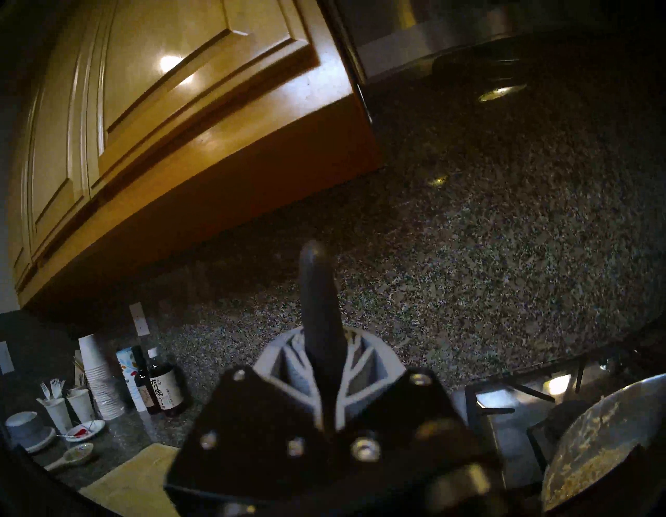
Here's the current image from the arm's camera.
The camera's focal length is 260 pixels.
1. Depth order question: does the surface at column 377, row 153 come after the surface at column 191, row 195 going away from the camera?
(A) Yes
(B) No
A
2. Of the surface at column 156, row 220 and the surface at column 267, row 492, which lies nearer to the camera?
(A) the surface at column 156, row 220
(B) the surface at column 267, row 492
B
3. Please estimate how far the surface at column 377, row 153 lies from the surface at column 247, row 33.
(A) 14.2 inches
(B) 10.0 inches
B
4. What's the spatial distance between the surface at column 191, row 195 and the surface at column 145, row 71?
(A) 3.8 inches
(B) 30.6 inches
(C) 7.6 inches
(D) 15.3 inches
C
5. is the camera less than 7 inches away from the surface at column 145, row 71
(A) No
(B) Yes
A
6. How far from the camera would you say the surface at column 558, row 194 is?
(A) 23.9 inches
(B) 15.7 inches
B
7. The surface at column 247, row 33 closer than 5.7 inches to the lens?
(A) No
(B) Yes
A
